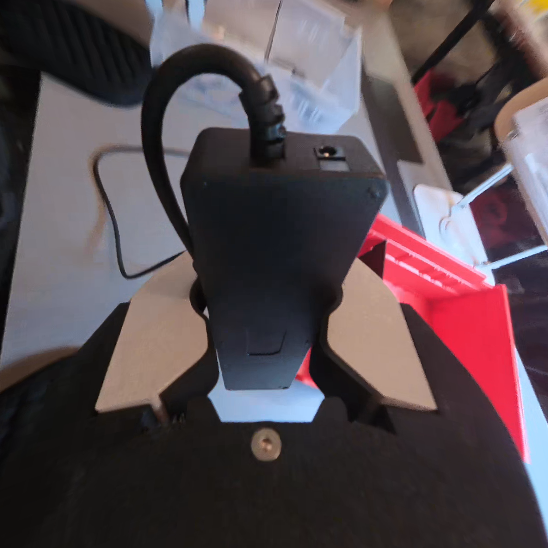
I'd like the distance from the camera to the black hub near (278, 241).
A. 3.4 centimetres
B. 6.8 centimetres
B
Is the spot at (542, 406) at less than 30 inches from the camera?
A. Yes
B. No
B
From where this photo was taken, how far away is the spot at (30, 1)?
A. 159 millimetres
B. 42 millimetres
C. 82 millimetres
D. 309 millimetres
D
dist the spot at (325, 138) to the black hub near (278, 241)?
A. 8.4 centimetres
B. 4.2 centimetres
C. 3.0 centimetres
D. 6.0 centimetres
C
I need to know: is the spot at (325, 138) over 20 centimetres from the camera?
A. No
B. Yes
A
